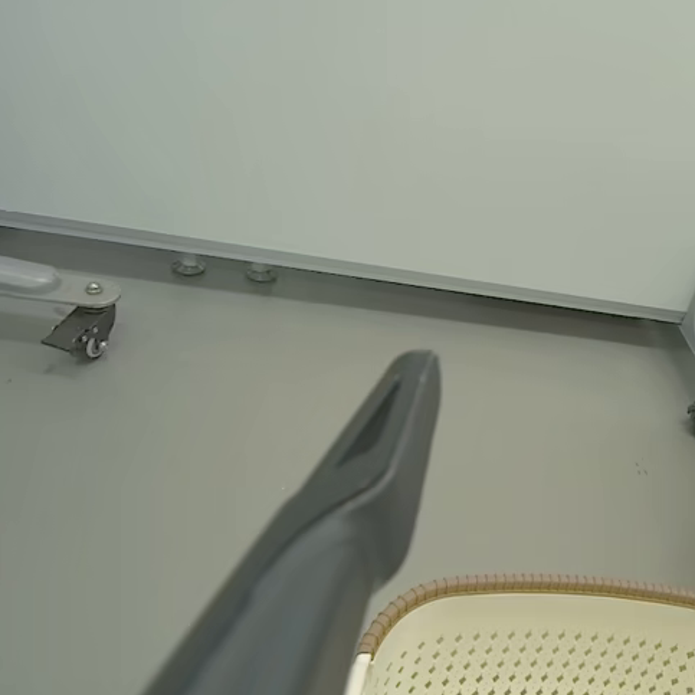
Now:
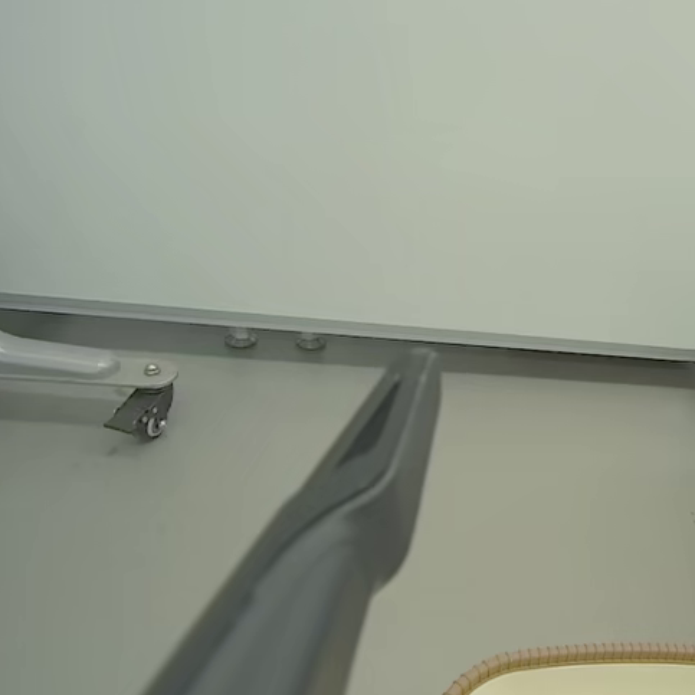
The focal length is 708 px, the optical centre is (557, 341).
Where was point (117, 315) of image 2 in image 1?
[60, 232]
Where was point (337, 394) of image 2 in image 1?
[288, 328]
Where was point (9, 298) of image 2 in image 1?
out of view
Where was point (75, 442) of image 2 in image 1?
[11, 359]
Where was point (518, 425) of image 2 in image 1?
[471, 370]
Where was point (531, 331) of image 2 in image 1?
[489, 277]
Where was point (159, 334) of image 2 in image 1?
[103, 255]
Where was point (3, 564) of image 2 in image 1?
out of view
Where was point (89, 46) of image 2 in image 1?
out of view
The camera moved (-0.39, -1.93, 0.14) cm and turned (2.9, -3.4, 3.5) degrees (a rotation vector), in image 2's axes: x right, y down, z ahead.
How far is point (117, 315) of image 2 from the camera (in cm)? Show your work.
Same point in image 1: (60, 232)
Lens distortion: too large to triangulate
Depth by eye ≈ 81.9 cm
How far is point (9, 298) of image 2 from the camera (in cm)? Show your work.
Same point in image 1: out of view, so can't triangulate
Depth by eye ≈ 77.9 cm
